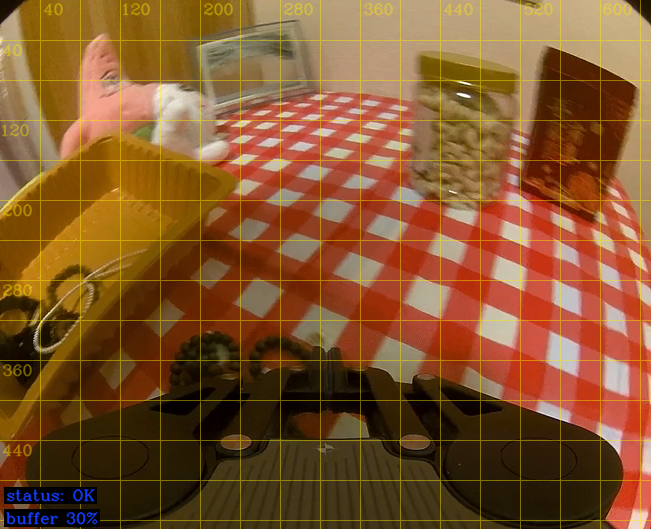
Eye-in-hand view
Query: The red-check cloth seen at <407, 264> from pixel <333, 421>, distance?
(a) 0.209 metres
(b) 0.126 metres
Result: b
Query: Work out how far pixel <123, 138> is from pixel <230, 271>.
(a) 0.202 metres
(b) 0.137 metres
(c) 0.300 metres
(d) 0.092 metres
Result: a
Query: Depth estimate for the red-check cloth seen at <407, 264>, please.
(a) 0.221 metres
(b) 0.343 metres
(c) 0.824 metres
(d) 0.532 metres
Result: a
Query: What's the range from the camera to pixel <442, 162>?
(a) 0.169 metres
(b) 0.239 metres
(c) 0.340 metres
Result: b
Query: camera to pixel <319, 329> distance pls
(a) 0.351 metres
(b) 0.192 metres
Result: b
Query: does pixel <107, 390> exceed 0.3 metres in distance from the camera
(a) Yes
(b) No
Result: b
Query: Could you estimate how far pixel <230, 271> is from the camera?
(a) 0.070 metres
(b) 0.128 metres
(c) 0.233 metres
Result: c
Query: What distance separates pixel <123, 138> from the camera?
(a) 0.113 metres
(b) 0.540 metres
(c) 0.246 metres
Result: c
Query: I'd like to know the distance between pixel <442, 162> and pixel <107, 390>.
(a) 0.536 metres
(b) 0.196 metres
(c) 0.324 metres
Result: c
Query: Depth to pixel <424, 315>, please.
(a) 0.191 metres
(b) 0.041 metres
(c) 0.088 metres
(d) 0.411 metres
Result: a
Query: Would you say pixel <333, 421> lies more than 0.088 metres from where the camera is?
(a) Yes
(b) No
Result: a
